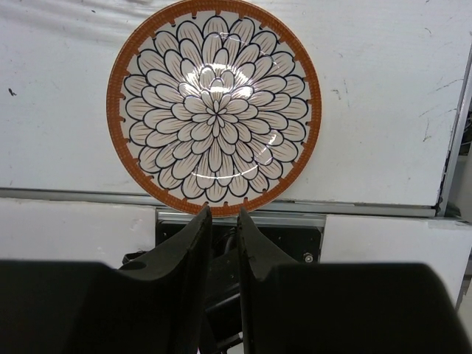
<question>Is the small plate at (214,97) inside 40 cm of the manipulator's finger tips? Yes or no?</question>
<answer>yes</answer>
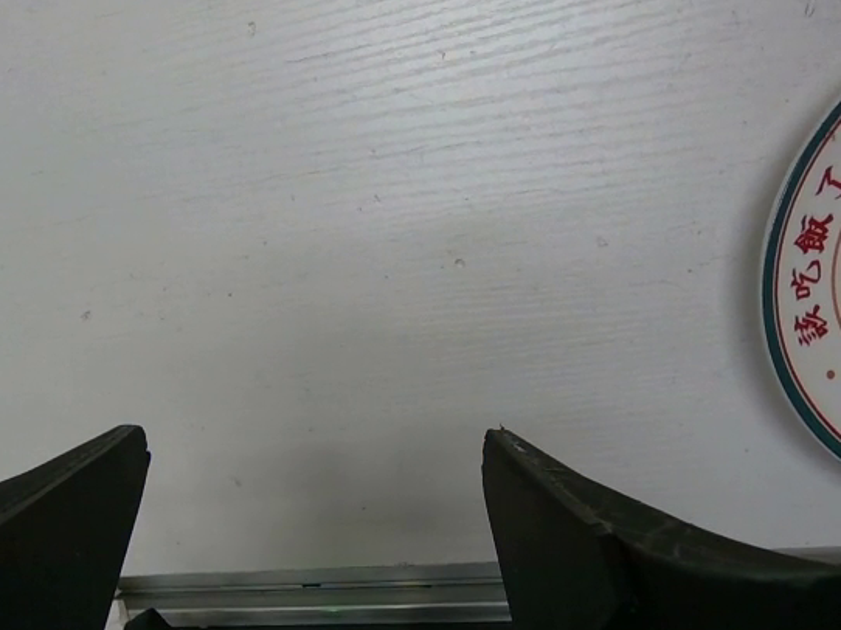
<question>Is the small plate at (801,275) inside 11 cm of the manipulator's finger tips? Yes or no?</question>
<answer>no</answer>
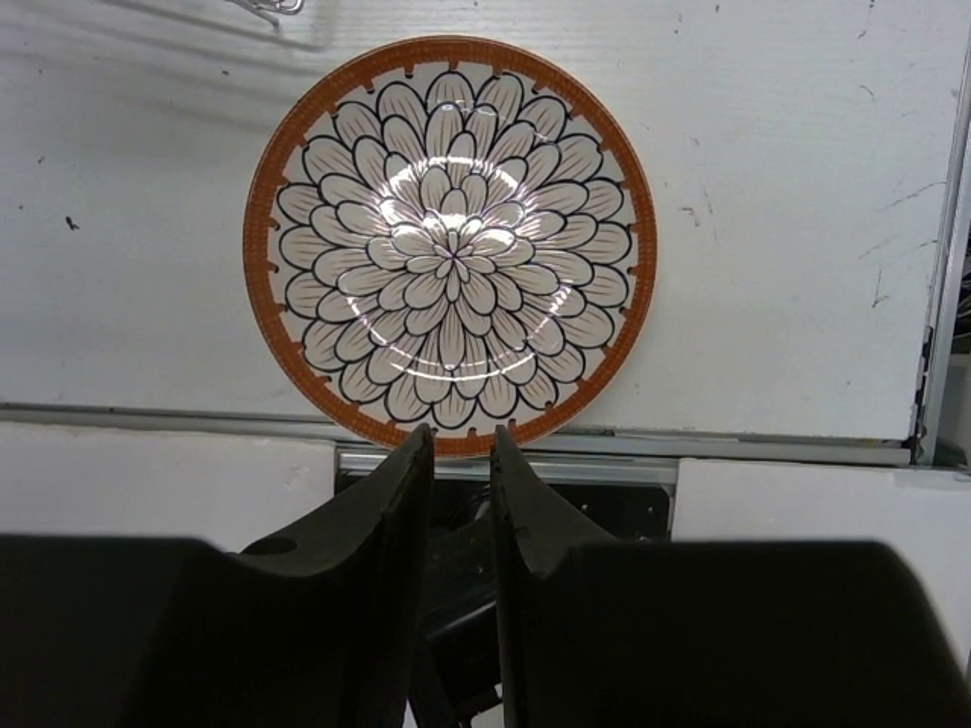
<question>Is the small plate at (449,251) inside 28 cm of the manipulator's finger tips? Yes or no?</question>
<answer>yes</answer>
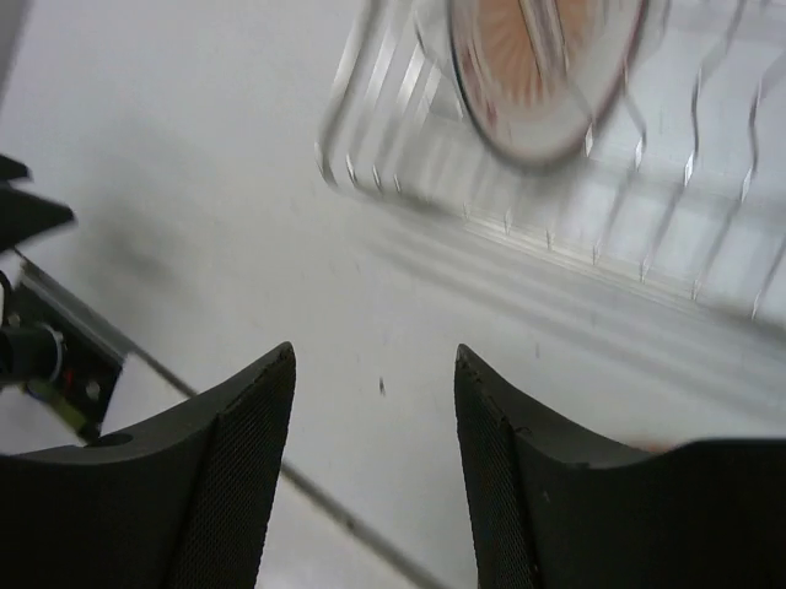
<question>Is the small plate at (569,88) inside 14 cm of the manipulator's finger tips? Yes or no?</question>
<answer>no</answer>
